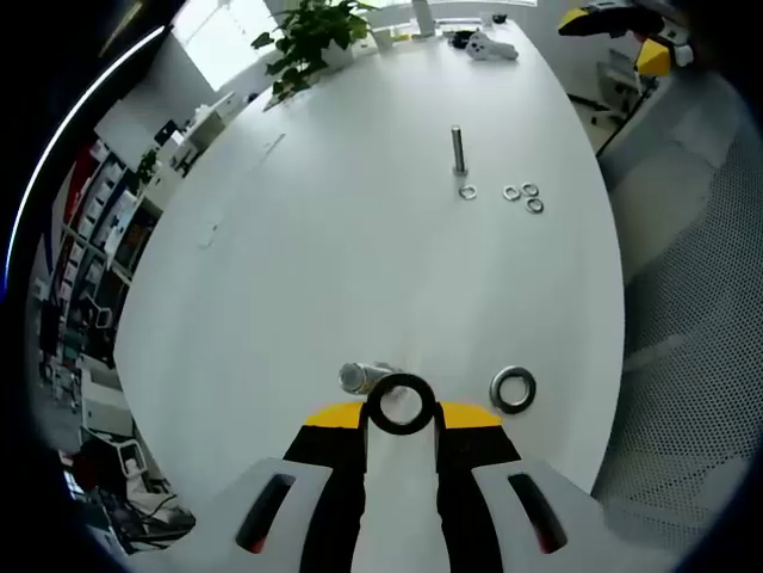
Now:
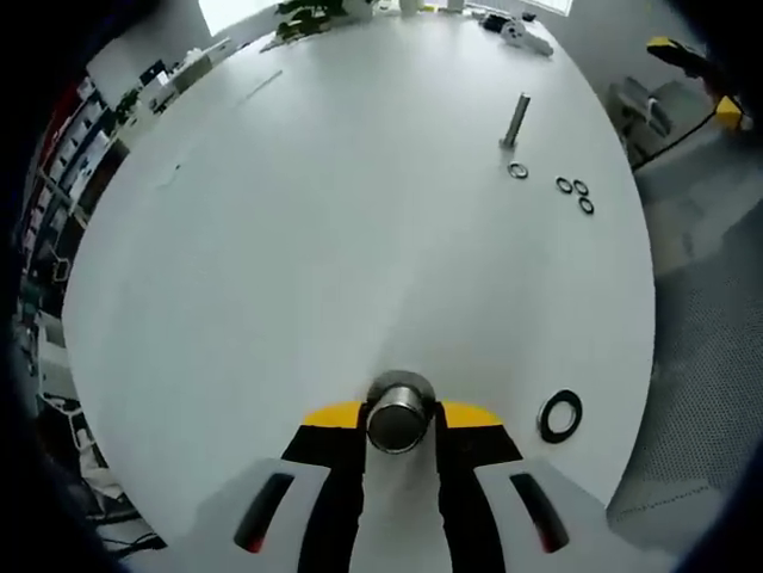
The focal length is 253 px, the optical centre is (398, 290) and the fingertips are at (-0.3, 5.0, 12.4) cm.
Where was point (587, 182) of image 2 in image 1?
[537, 182]
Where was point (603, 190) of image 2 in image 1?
[556, 184]
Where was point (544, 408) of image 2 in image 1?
[496, 382]
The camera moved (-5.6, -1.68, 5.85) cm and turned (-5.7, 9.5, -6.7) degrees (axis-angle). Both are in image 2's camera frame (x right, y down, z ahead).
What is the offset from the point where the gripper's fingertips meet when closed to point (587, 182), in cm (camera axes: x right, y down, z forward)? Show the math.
Same point in image 1: (537, 182)
Lens distortion: too large to triangulate
Depth ≈ 18.0 cm
Right of the camera ≈ 18.6 cm
Down from the camera ≈ -10.7 cm
Offset = (right, down, depth) - fingertips = (18.6, -10.7, 18.0) - (-0.3, 5.0, 12.4) = (18.9, -15.7, 5.6) cm
Between the fingers? no
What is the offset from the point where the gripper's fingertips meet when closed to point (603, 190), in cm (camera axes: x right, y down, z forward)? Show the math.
Same point in image 1: (556, 184)
Lens distortion: too large to triangulate
Depth ≈ 17.7 cm
Right of the camera ≈ 20.9 cm
Down from the camera ≈ -10.2 cm
Offset = (right, down, depth) - fingertips = (20.9, -10.2, 17.7) - (-0.3, 5.0, 12.4) = (21.2, -15.2, 5.3) cm
Between the fingers? no
